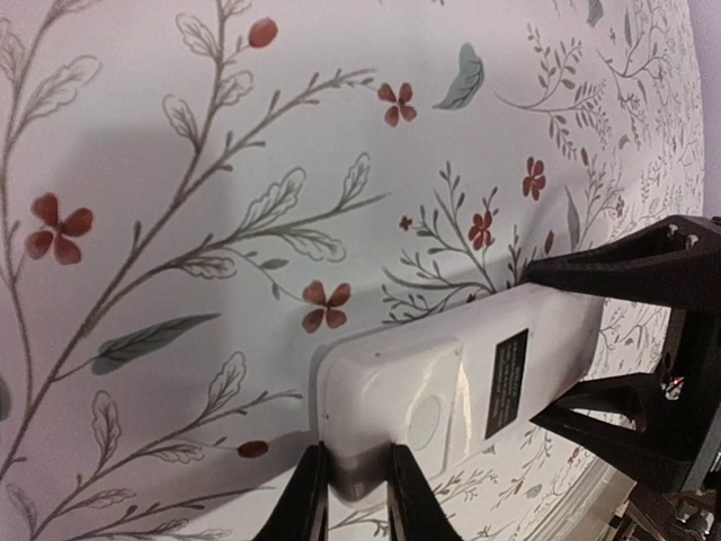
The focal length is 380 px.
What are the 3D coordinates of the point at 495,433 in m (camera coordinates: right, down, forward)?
(0.047, 0.057, 0.116)

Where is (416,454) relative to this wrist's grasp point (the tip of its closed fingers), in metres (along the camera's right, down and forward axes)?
(0.016, 0.000, 0.004)

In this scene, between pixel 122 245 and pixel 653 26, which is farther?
pixel 653 26

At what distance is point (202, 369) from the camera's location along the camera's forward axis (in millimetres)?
78

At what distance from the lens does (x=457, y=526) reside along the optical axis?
158 millimetres

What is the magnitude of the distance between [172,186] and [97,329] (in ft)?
0.11

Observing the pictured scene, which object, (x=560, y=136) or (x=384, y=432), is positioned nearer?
(x=384, y=432)

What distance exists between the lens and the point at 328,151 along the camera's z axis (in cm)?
8.5

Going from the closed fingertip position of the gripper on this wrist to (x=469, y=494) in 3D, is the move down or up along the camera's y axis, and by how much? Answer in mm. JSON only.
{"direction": "down", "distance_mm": 56}

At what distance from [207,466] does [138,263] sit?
0.175ft

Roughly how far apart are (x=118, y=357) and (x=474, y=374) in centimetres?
9.0

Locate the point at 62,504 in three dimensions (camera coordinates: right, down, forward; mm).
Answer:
(-72, 58, 62)

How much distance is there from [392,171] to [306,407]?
0.07 meters

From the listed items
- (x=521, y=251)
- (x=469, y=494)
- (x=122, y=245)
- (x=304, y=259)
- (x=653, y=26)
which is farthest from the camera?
(x=653, y=26)

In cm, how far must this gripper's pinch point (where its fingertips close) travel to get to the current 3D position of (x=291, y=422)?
2.1

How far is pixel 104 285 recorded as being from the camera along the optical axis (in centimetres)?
6.4

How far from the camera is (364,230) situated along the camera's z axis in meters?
0.10

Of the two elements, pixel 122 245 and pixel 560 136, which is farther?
pixel 560 136

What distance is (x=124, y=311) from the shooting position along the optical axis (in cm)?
6.7

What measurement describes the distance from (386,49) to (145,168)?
6.5 cm

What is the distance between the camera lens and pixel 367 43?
85mm

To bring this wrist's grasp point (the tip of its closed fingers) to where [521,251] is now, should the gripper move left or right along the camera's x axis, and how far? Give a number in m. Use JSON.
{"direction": "right", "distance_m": 0.060}

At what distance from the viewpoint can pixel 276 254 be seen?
0.273 ft

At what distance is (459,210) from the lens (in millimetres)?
111

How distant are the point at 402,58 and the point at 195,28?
5.3cm

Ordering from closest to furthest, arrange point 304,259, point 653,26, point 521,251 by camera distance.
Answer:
point 304,259, point 521,251, point 653,26

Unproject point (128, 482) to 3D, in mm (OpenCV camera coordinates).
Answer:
(-55, 53, 71)
